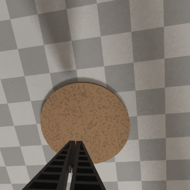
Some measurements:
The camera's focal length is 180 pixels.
How far off is the spot at 35,94 from whoever took this picture (m)?
Answer: Around 0.175 m
For this image, is the camera closer to the spot at 127,30 or not, when compared with the coaster near 86,120?
Answer: Yes
How far from the camera would you say the spot at 94,118 is (m)?
Answer: Around 0.173 m
How far does the camera sit from the spot at 6,79 (m)?
Answer: Around 0.173 m
Where along the depth axis is the spot at 160,130, counting from the camera (m)?
Answer: Around 0.176 m
From this vantage point, how far off is the spot at 16,42 (m)?
Answer: Around 0.160 m
What's the camera depth reading for the spot at 131,130 (m)?
Answer: Around 0.178 m
Not the pixel distance, the real one: how far is the spot at 131,130 from the coaster near 86,120 (m)?
Answer: Around 0.045 m
